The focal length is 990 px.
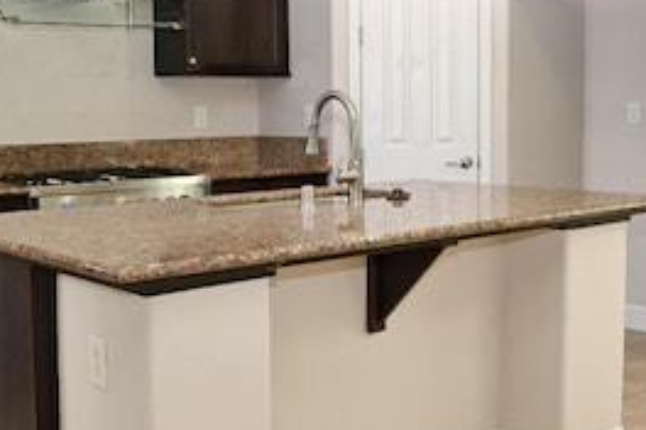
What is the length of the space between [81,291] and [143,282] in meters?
0.39

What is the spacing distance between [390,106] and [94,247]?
3148 mm

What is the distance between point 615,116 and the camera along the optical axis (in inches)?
214

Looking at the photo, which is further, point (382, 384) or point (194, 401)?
point (382, 384)

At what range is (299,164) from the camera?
5428mm

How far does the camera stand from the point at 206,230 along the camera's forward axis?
8.25ft

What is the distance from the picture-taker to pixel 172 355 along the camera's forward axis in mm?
2186

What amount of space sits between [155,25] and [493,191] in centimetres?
239

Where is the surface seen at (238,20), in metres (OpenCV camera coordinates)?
(-0.45, -1.04, 5.27)

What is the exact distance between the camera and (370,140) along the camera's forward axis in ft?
17.1

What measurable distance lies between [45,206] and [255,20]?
1.70 meters

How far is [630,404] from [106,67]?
120 inches

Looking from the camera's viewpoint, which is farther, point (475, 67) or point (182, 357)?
point (475, 67)

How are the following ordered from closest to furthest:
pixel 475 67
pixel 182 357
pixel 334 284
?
pixel 182 357 → pixel 334 284 → pixel 475 67

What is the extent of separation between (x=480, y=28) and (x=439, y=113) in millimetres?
493

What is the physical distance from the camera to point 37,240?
7.79 ft

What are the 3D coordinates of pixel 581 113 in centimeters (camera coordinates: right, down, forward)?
(145, -57, 554)

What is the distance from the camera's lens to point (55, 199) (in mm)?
4282

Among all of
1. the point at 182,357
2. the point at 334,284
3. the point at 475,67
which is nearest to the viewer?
the point at 182,357

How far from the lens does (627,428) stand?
12.6 ft

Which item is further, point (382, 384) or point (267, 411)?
point (382, 384)

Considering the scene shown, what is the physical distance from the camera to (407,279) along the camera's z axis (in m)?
2.91

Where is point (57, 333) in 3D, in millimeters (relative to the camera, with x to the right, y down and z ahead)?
(-652, 291, 2459)
